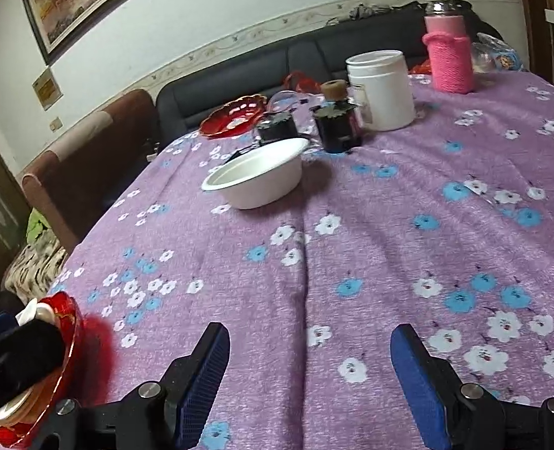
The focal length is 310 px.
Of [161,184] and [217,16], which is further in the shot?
[217,16]

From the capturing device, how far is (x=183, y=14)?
1436mm

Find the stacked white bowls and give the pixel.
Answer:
[32,313]

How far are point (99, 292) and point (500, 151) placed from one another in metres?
0.53

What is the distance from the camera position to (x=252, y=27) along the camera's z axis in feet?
4.76

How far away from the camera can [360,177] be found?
331 mm

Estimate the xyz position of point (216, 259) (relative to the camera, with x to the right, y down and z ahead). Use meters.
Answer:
(-0.063, 0.035, 0.316)

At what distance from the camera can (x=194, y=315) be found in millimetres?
265

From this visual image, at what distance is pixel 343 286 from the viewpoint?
0.23 metres

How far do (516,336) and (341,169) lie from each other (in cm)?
26.4

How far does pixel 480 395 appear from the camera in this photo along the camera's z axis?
6.1 cm

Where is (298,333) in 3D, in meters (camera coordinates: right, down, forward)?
(0.014, 0.076, 0.210)

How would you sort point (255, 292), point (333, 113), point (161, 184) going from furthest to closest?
point (161, 184), point (333, 113), point (255, 292)

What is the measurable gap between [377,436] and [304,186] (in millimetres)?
271

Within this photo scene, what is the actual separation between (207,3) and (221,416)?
1854 mm

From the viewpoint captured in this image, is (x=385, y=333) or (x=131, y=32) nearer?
(x=385, y=333)

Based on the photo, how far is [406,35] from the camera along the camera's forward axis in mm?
1147

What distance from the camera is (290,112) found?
0.45 m
